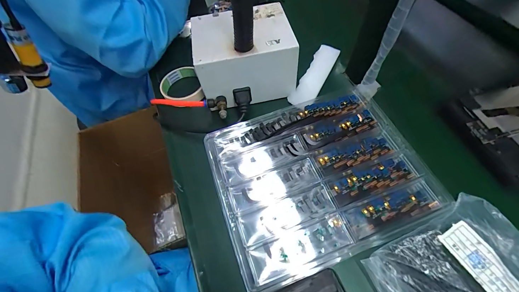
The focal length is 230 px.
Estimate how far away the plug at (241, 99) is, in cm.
37.2
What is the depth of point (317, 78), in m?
0.408
